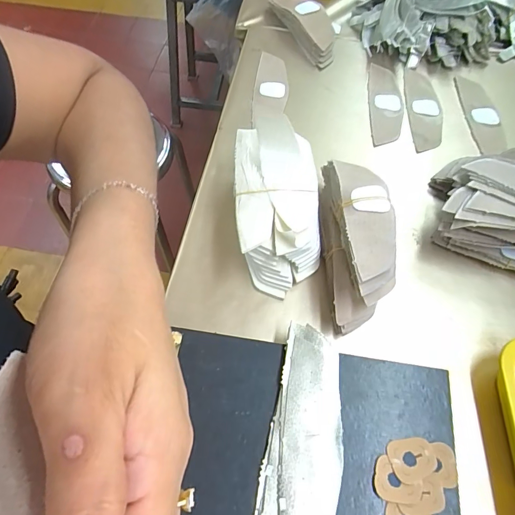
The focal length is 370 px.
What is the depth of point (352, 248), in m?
0.387
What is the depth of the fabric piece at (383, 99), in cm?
58.1
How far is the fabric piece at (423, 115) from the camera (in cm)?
57.5
